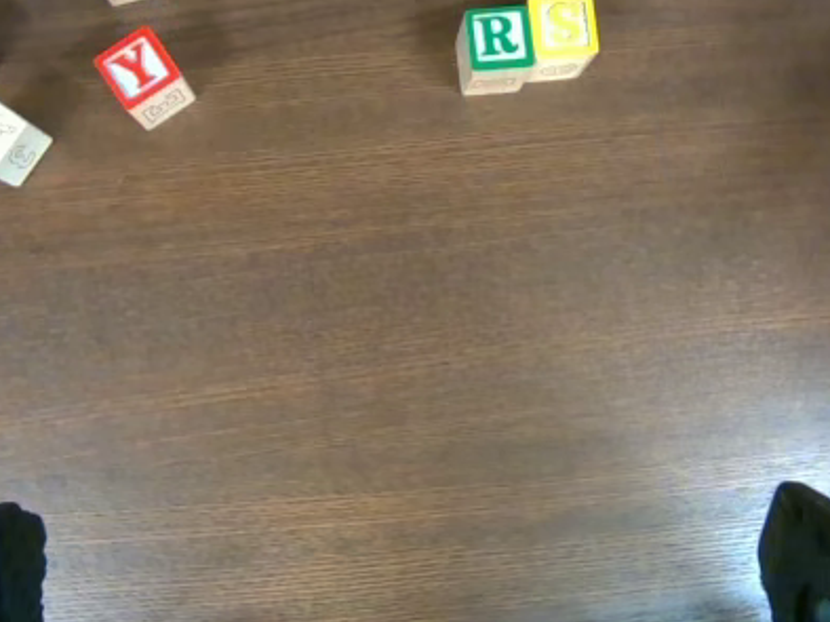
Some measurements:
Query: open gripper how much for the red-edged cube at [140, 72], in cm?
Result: Roughly 2.9 cm.
